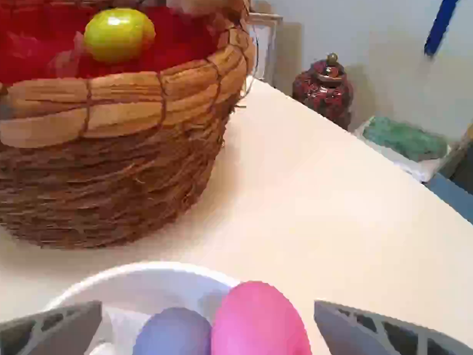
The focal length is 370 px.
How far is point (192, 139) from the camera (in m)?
0.22
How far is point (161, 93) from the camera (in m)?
0.18
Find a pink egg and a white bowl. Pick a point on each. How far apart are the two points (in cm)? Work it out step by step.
Pink egg: at (261, 350), depth ≈ 13.7 cm
White bowl: at (149, 287), depth ≈ 19.5 cm
Gap across the image ≈ 5.2 cm
Depth gap = 19.5 − 13.7 = 5.8 cm
Total distance = √(gap across the image² + depth gap²) = √(5.2² + 5.8²) = 7.8 cm
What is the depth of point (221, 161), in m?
0.34
